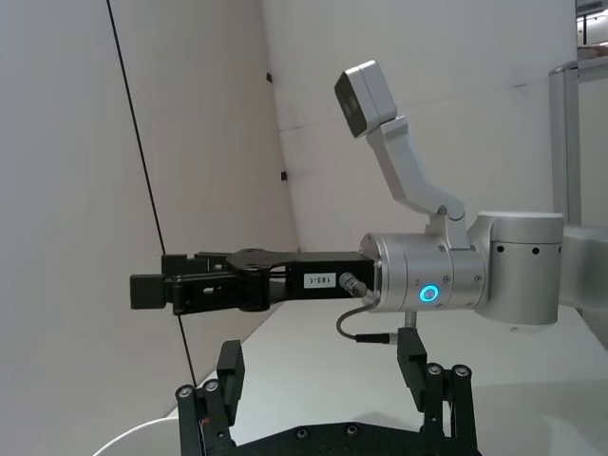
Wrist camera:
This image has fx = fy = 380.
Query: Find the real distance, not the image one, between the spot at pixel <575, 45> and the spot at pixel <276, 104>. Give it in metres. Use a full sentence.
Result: The 3D distance between the spot at pixel <575, 45> and the spot at pixel <276, 104> comes to 0.531 meters.
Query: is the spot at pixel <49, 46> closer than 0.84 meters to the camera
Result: Yes.
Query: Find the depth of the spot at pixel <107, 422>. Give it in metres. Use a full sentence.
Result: The depth of the spot at pixel <107, 422> is 0.390 meters.
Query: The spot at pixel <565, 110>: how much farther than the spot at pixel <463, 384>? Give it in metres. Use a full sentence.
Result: Relative to the camera, the spot at pixel <565, 110> is deeper than the spot at pixel <463, 384> by 0.477 meters.
